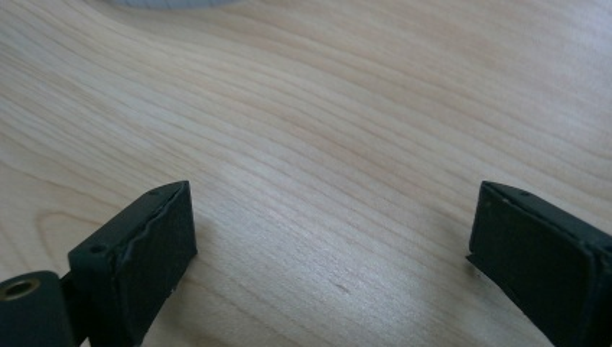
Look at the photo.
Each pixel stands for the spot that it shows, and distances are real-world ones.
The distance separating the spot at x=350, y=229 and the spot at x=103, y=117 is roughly 10.1 centimetres.
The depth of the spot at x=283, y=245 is 10.0 centimetres.
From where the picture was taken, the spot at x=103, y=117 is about 11.9 centimetres away.
